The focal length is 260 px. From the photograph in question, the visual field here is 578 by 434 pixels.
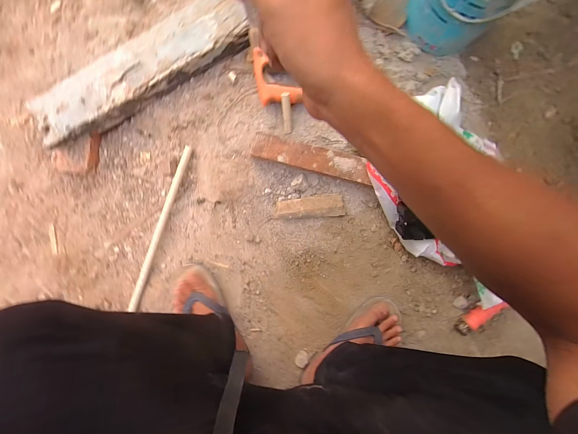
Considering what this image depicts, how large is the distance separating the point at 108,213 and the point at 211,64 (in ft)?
1.374

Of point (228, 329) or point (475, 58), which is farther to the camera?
point (475, 58)

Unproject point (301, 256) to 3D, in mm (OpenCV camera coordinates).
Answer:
(29, 89, 594)

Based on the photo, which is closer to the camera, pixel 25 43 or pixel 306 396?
pixel 306 396

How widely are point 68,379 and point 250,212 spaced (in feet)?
1.349

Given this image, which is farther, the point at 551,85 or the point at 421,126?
the point at 551,85

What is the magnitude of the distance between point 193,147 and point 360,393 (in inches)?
21.49

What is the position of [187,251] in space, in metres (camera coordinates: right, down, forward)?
(-0.234, 0.079, 0.608)

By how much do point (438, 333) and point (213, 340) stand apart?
1.521 ft

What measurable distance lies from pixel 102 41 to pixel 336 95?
2.328ft

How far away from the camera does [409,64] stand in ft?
1.899

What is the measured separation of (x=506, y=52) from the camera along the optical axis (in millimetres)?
582

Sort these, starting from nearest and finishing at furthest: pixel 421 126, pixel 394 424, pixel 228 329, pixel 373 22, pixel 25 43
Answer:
pixel 421 126
pixel 394 424
pixel 228 329
pixel 373 22
pixel 25 43

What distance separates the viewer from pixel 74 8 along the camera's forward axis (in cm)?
61.4

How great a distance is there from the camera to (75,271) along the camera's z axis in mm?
630

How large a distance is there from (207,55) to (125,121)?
250 millimetres

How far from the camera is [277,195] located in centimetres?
59.0

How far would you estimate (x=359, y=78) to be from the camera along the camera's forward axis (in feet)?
0.552

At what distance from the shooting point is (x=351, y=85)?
17.2 centimetres

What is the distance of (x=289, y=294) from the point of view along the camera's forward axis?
0.600m

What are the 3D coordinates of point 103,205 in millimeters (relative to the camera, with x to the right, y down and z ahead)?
(-444, -28, 629)

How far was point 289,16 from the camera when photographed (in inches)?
6.42

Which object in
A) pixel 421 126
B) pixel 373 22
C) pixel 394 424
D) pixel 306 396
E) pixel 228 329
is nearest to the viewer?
pixel 421 126
